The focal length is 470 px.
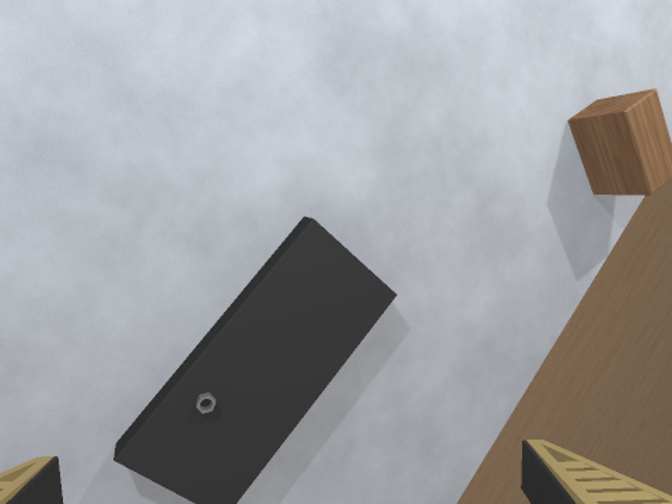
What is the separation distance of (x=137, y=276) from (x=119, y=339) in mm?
38

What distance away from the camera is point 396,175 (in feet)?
1.051

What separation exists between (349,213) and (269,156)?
6.5 centimetres

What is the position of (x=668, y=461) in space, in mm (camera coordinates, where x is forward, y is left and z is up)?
(1739, -1246, -784)

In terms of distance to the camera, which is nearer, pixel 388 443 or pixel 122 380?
pixel 122 380

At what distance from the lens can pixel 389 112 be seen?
0.312 metres

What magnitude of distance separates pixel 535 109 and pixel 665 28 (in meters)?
0.155

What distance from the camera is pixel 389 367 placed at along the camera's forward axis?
0.339 metres

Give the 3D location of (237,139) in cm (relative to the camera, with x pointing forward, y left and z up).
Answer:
(27.9, 5.9, 6.7)

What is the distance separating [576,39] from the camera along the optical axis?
361 millimetres

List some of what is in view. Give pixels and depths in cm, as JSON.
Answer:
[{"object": "box", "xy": [256, 370], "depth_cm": 28.1}, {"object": "nut", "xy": [206, 408], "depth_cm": 27.0}, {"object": "block", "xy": [625, 144], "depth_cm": 33.6}]

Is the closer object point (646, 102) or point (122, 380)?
point (122, 380)

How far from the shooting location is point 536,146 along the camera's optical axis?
0.361 metres

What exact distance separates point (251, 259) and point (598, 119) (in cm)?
27.2

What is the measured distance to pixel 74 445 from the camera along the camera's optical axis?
0.882 feet

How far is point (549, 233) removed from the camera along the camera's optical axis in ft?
1.238

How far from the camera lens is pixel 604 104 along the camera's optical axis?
0.357m
